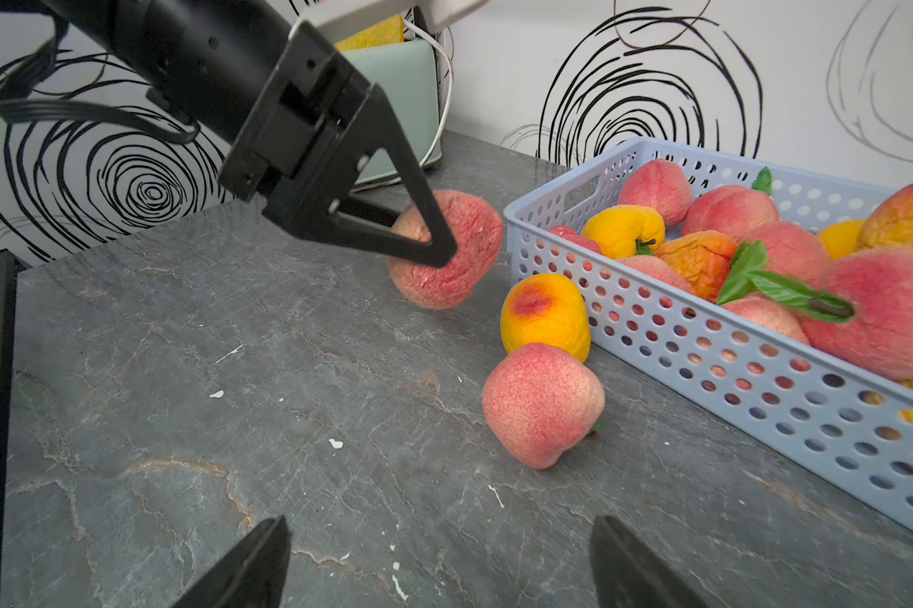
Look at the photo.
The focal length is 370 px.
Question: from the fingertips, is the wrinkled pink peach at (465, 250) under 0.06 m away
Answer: No.

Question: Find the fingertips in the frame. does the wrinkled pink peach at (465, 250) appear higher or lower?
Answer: Higher.

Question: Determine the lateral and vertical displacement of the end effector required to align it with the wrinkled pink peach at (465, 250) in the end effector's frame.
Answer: Right: 0.013 m, up: 0.033 m.

